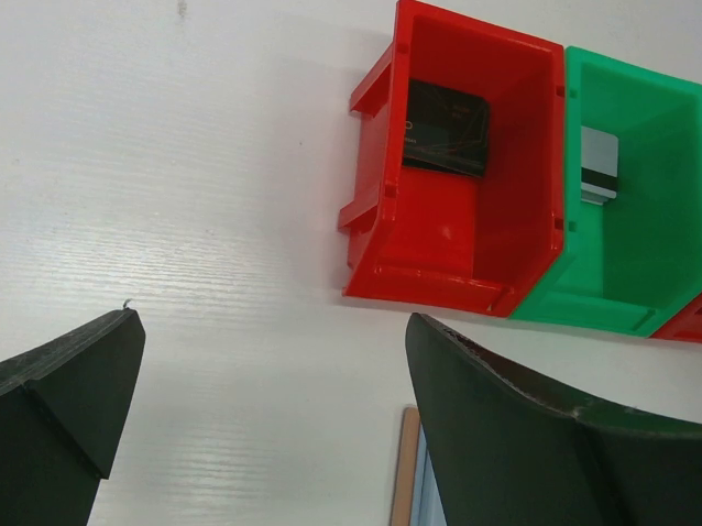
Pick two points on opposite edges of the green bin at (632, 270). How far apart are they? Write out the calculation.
Physical size ≈ 18.2 cm
Opposite edges: (606, 330), (659, 74)
Size in pixels = √((659 − 606)² + (330 − 74)²) = 261 px
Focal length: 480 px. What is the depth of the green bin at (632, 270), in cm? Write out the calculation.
Depth = focal length × physical size ÷ size in pixels = 480 × 18.2 ÷ 261 = 33.5 cm
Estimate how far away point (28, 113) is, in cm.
29.8
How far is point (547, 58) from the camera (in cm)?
30.9
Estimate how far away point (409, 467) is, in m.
0.326
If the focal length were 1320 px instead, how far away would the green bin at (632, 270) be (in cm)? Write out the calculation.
Depth = focal length × physical size ÷ size in pixels = 1320 × 18.2 ÷ 261 = 92.0 cm
